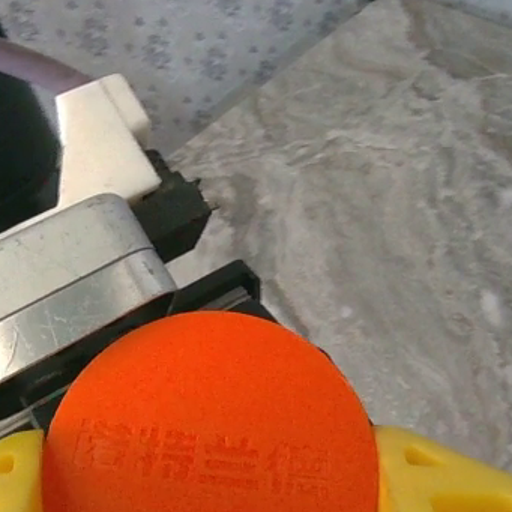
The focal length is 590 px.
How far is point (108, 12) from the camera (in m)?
0.709
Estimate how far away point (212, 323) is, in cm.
9.0
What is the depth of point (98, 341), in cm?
10.2
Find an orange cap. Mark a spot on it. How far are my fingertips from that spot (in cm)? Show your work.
Where the fingertips would meet: at (208, 467), depth ≈ 9.3 cm
Orange cap: at (207, 448), depth ≈ 8.0 cm
Ahead = object depth - fingertip depth = 8.0 - 9.3 = -1.3 cm
Right of the fingertips ≈ 0.0 cm
Down from the fingertips ≈ -0.8 cm
Total distance = √(ahead² + right² + down²) = √((-1.3)² + 0.0² + (-0.8)²) = 1.5 cm
